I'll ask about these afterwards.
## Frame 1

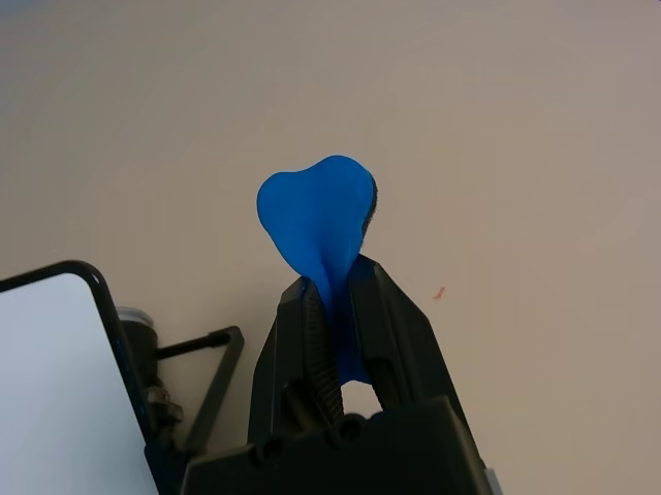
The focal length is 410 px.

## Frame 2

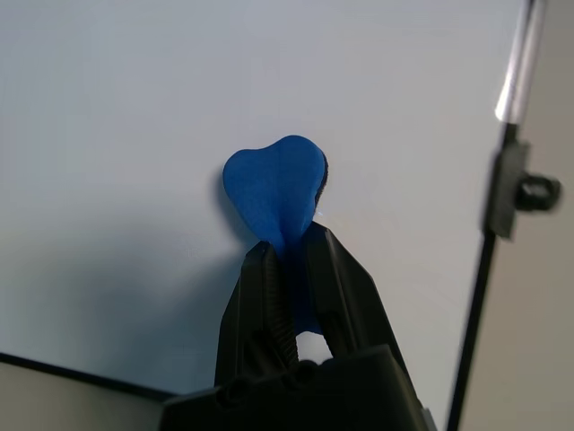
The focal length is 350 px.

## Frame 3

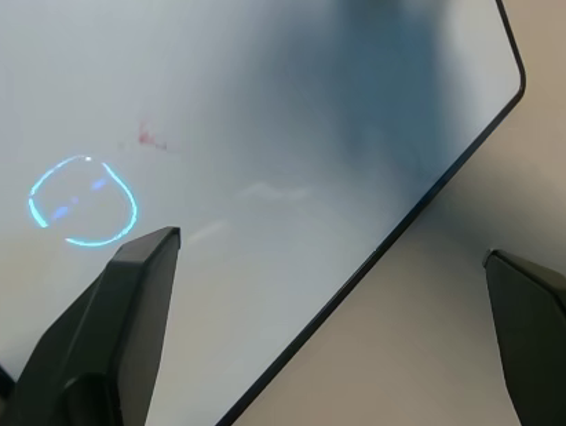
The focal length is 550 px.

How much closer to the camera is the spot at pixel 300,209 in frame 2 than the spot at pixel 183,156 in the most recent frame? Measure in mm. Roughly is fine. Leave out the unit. 71
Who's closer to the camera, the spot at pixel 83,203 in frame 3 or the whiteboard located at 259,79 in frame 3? spot at pixel 83,203 in frame 3
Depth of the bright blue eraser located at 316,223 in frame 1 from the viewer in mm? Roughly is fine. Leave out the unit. 122
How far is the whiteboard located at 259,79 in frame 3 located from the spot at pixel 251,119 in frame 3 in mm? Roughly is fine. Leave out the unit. 17
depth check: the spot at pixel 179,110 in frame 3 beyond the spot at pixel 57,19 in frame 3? Yes
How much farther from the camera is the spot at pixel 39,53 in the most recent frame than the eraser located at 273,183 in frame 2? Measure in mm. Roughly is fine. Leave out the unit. 31
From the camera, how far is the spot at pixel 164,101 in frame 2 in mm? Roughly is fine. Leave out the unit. 148
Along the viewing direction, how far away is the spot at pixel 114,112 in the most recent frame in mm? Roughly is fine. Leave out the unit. 178
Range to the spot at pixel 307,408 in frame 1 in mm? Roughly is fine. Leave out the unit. 86
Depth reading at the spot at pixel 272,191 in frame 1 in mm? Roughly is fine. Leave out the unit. 124
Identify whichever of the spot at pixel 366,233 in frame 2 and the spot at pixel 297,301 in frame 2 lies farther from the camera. spot at pixel 366,233 in frame 2
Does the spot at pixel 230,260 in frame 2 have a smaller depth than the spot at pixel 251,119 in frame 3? Yes
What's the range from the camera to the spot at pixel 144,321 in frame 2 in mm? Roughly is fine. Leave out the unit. 156
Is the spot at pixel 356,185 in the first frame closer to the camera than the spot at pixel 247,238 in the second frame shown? Yes
